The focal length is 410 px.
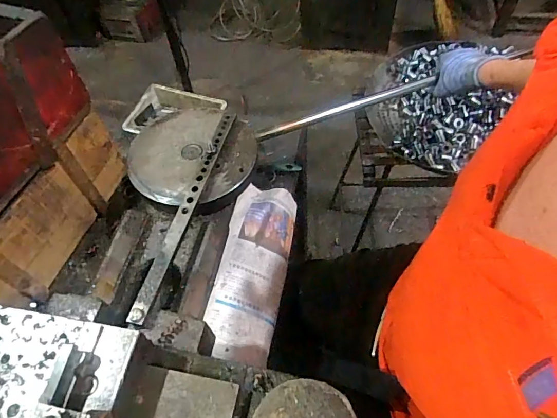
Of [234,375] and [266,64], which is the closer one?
[234,375]

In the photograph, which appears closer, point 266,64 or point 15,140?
point 15,140

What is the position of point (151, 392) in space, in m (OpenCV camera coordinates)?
(-0.128, 0.184, 0.408)

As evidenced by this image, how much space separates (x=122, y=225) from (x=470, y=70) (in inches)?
22.83

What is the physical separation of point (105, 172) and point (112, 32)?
1905 millimetres

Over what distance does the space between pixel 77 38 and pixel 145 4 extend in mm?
427

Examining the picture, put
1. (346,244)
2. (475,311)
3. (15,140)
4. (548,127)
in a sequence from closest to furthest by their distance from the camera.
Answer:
(548,127) → (475,311) → (15,140) → (346,244)

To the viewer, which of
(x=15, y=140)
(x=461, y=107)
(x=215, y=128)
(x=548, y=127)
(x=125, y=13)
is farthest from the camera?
(x=125, y=13)

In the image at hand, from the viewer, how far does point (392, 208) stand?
61.89 inches

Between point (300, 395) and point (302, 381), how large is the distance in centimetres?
1.2

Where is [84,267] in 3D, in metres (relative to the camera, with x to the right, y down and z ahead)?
(-0.323, 0.097, 0.672)

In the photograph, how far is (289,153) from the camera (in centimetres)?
77.6

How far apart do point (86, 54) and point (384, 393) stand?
92.62 inches

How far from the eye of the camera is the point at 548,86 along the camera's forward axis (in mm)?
228

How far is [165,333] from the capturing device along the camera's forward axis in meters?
0.455

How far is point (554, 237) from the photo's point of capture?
217 millimetres

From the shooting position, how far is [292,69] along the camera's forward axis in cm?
208.5

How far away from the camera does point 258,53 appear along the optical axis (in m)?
2.166

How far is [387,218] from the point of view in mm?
1552

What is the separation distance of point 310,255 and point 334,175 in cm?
35.3

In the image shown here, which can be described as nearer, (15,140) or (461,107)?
(15,140)

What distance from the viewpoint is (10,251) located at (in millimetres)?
557

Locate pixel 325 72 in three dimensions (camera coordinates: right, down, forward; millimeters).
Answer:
(237, -686, 2038)
